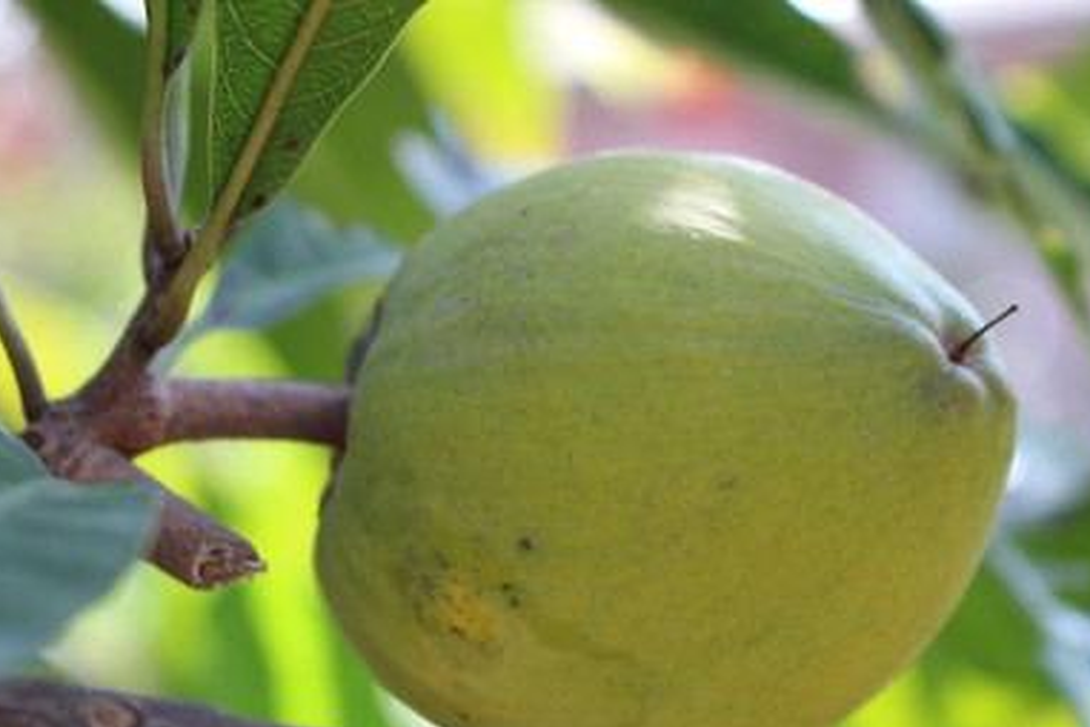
Depth reading at point (522, 273)?
approximately 297 mm
Depth reading at the green fruit at (662, 467)?
approximately 286 mm
Depth reading at the thin twig at (175, 525)?
approximately 283 mm
Depth reading at point (384, 416)?
approximately 303 mm
